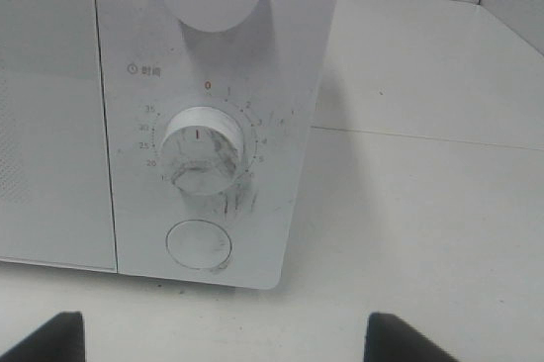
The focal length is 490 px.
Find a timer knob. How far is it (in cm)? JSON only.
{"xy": [201, 147], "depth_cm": 21.2}
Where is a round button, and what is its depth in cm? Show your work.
Location: (199, 244)
Opposite edges: (166, 245), (230, 245)
Apparent size = 230 - 166 = 64 px
True size: about 3.5 cm
Depth = focal length * true size / apparent size = 490 * 3.5 / 64 = 26.8 cm
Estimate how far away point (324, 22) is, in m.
0.193
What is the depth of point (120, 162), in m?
0.240
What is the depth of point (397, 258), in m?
0.344
